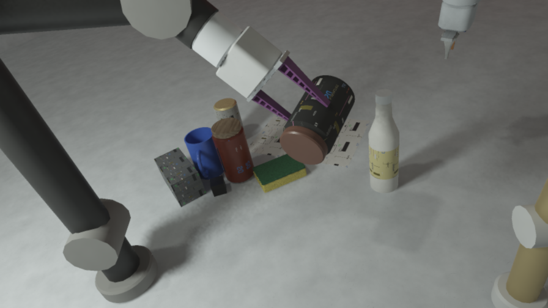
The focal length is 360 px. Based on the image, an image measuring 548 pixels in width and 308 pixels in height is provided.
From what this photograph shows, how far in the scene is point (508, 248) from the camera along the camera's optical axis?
628mm

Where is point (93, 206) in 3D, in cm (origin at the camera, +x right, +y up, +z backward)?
(-29.9, -8.7, -59.8)

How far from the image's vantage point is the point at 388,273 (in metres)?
0.633

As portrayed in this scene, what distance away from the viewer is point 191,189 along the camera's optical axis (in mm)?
866

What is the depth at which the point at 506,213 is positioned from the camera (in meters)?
0.686

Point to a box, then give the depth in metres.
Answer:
(180,176), 0.847 metres

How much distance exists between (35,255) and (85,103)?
32.80 inches

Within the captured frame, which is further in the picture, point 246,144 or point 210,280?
point 246,144

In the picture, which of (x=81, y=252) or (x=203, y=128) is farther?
(x=203, y=128)

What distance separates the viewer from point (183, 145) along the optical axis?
1.094m

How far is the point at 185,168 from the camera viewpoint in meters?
0.872

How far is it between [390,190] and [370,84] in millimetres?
507

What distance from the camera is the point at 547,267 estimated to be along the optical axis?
1.533ft

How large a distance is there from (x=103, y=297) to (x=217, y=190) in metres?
0.322

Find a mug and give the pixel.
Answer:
(203, 153)

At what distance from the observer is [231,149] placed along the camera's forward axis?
2.744 ft

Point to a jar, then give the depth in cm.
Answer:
(232, 150), 83.8 cm

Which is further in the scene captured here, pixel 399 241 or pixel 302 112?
pixel 399 241

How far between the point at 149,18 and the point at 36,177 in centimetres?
28.8

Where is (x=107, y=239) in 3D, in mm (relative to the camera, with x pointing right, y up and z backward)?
(-280, -144, -604)
